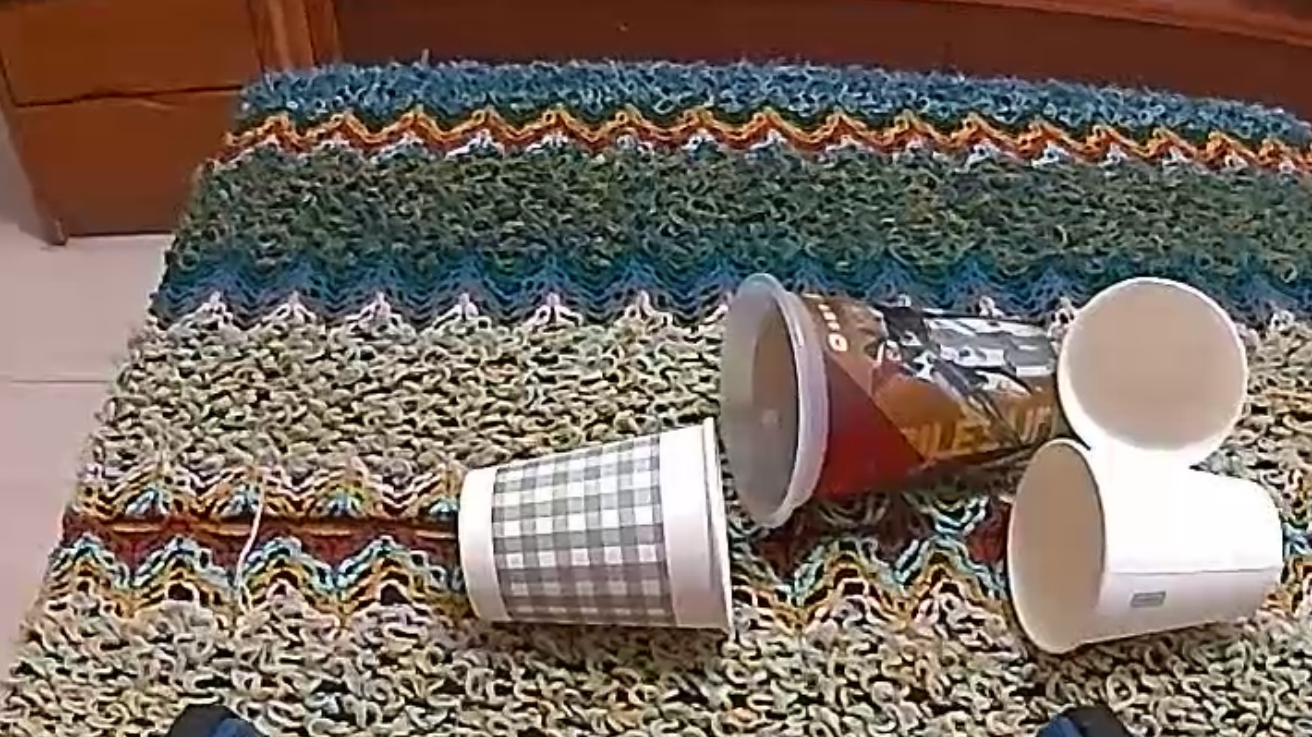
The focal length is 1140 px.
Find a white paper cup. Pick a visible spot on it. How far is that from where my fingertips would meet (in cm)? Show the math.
Where the fingertips would meet: pixel (635, 714), depth ≈ 13.1 cm
White paper cup: pixel (616, 529), depth ≈ 35.2 cm
Forward = object depth - fingertip depth = 35.2 - 13.1 = 22.1 cm
Right of the fingertips ≈ -0.6 cm
Down from the fingertips ≈ 0.0 cm
Straight-line distance = √(forward² + right² + down²) = √(22.1² + (-0.6)² + 0.0²) = 22.1 cm
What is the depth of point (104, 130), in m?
1.401
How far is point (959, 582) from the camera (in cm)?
40.6
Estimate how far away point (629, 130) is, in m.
0.595
